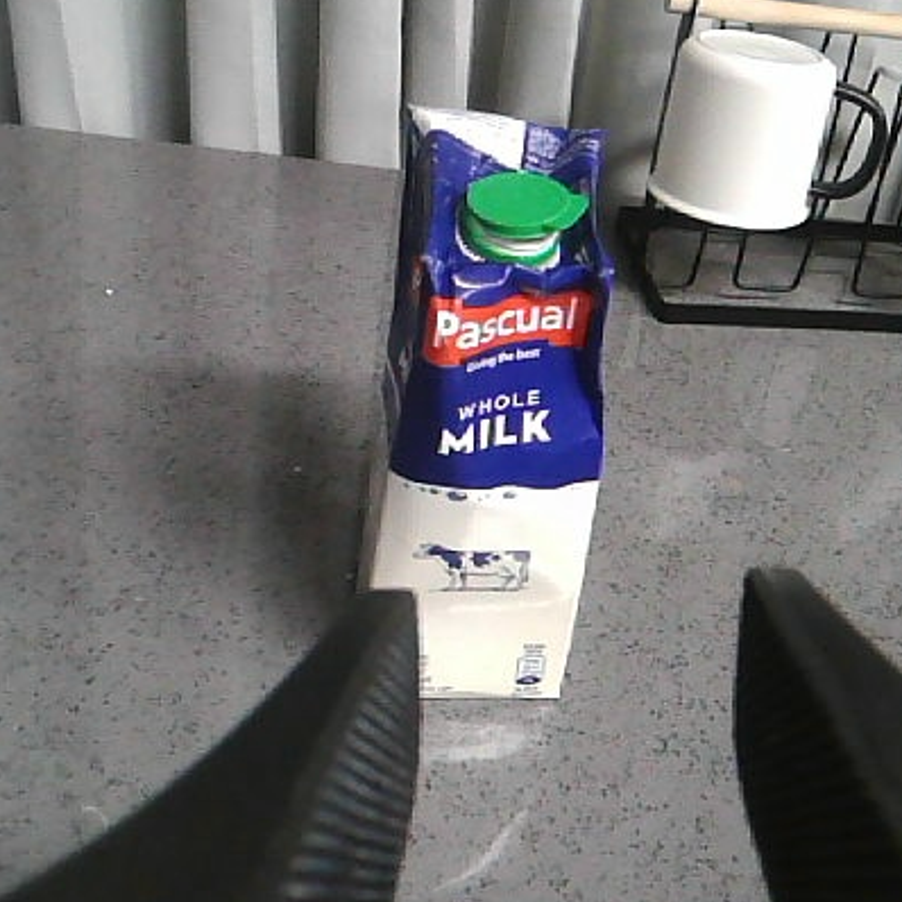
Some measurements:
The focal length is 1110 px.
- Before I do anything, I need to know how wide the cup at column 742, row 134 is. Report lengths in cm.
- I'd estimate 12.6 centimeters.
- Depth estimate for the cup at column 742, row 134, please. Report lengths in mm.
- Roughly 589 millimeters.
